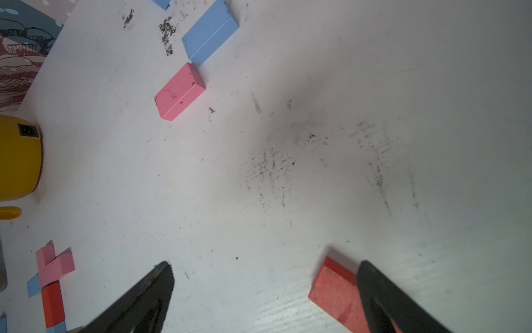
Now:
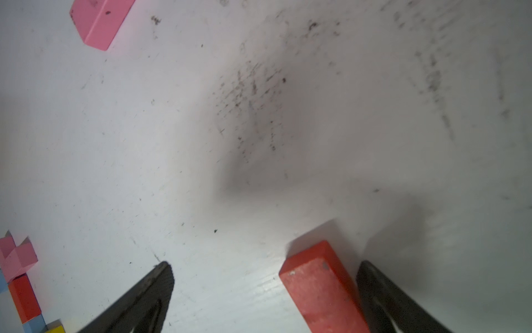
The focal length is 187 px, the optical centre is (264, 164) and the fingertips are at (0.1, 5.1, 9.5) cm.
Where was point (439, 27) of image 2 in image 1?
[381, 152]
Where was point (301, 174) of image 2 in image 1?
[300, 224]
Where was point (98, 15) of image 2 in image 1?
[175, 103]
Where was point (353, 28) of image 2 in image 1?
[335, 142]
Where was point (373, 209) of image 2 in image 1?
[345, 253]
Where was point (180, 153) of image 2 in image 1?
[217, 198]
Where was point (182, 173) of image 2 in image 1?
[217, 213]
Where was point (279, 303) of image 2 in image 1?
[280, 318]
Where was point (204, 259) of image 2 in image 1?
[225, 279]
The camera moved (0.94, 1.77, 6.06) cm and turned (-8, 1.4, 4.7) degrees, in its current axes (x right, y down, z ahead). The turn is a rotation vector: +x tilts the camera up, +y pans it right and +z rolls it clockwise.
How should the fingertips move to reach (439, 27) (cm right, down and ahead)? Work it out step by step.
Same point in image 1: (381, 152)
Lens distortion: small
Corrected for the turn = (381, 152) rotated by (8, -1.4, -4.7) degrees = (375, 116)
Disparity in y = 116 - 27 = 89 px
Pixels from centre = 116 - 164 = -48 px
Depth = (focal length * move down - pixels from centre * move ahead) / disparity = (187 * 1.77 - (-48) * 6.06) / 89 = (330.99 - (-290.88)) / 89 = 621.87 / 89 = 7.0 cm
Right of the camera ~ 6.6 cm
Down from the camera ~ -4.8 cm
Offset = (right, down, depth) - fingertips = (6.6, -4.8, 7.0) - (0.1, 5.1, 9.5) = (6.5, -9.9, -2.5) cm
Between the fingers? no
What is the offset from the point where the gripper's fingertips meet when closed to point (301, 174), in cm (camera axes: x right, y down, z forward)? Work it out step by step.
Same point in image 1: (300, 224)
Lens distortion: small, but non-square pixels can throw off triangulation
Estimated depth ~ 10.5 cm
Right of the camera = (x - centre x) * depth / focal length = (301 - 264) * 10.5 / 187 = 2.1 cm
Down from the camera = (y - centre y) * depth / focal length = (174 - 164) * 10.5 / 187 = 0.6 cm
Offset = (right, down, depth) - fingertips = (2.1, 0.6, 10.5) - (0.1, 5.1, 9.5) = (2.0, -4.5, 1.0) cm
Between the fingers? no
